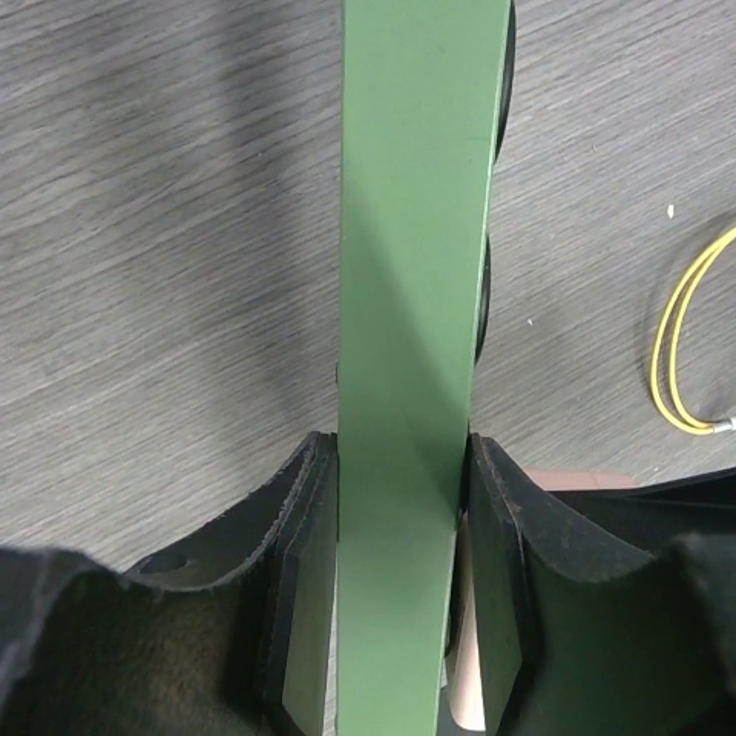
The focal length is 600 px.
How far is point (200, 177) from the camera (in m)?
0.187
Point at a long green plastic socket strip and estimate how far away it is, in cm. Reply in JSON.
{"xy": [422, 60], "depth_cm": 10.1}
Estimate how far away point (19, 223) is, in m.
0.173
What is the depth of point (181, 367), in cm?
20.5
